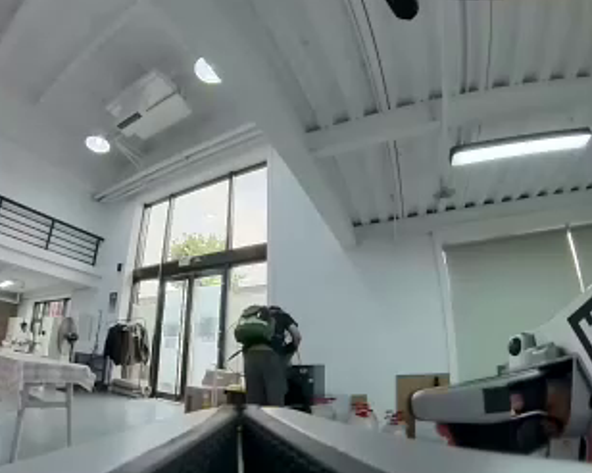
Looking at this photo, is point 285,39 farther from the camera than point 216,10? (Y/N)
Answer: Y
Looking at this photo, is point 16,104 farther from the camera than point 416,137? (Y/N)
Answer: Y
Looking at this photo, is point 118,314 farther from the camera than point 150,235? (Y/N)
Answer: N
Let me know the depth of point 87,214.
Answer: Point 87,214 lies at roughly 18.7 feet from the camera.
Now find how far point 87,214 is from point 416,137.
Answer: The distance from point 416,137 to point 87,214 is 22.1 feet.
